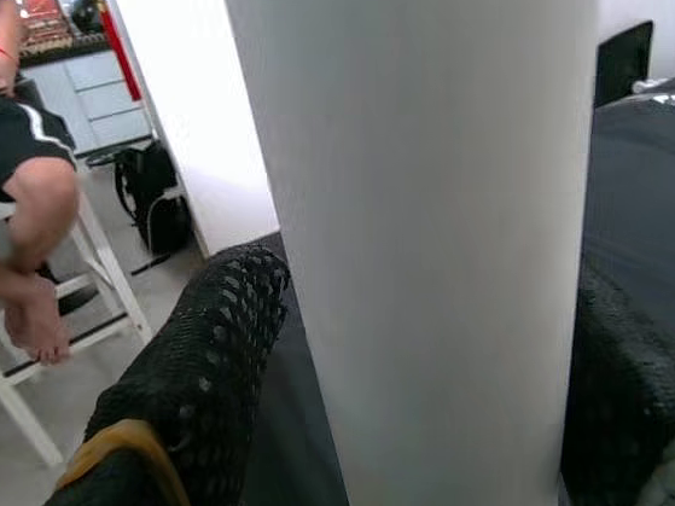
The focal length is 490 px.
<question>Is it the surface at x=431, y=367 or the surface at x=670, y=94 that's farther from the camera? Use a full sentence.</question>
<answer>Of the two, the surface at x=431, y=367 and the surface at x=670, y=94, the farther is the surface at x=670, y=94.</answer>
<question>distance from camera to the surface at x=312, y=304? Use a full sentence.</question>
<answer>From the lens, the surface at x=312, y=304 is about 63mm away.</answer>
<question>Tell me the distance from the viewpoint to the surface at x=646, y=504. Use a full sentence.</question>
<answer>Seen from the camera, the surface at x=646, y=504 lies at a depth of 53mm.</answer>
<question>The surface at x=498, y=451 — depth? Use a full sentence.</question>
<answer>The distance from the camera to the surface at x=498, y=451 is 61mm.</answer>
